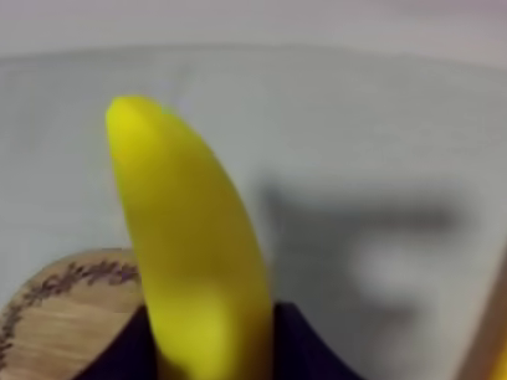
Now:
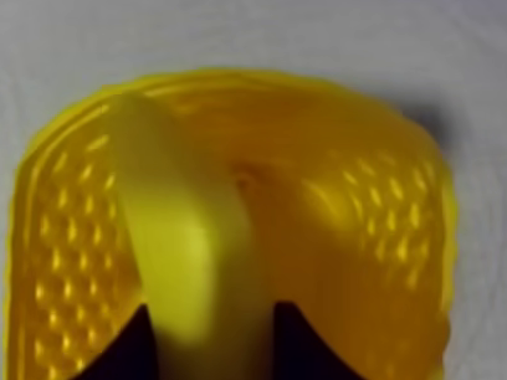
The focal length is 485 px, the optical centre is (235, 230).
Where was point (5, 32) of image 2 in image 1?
[445, 103]
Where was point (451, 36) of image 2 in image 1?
out of view
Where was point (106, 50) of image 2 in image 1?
out of view
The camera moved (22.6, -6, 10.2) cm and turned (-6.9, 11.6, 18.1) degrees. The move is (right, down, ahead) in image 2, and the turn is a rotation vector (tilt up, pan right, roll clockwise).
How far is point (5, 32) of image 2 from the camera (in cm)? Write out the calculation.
Match in image 1: (445, 103)
Lens distortion: too large to triangulate
Depth ≈ 30.4 cm
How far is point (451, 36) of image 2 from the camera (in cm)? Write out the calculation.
Match in image 1: out of view, so can't triangulate
Depth ≈ 28.2 cm
